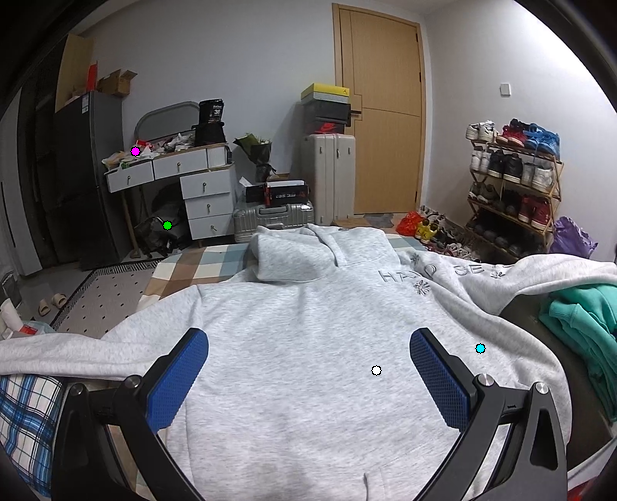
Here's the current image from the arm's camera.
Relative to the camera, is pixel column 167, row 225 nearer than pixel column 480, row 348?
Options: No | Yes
No
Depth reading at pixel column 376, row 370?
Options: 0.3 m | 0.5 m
0.3 m
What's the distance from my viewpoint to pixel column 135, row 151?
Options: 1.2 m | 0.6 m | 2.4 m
1.2 m
